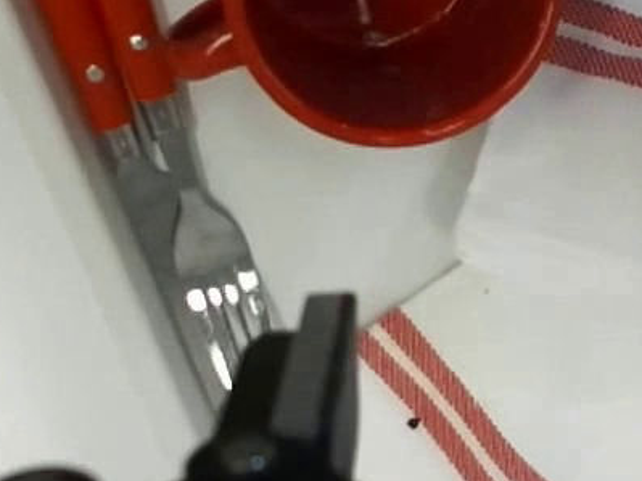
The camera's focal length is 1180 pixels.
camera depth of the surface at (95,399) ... 46.3 centimeters
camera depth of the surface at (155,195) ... 41.7 centimeters
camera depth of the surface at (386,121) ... 32.2 centimeters
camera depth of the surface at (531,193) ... 37.8 centimeters
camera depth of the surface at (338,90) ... 34.3 centimeters
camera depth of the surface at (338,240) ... 43.1 centimeters
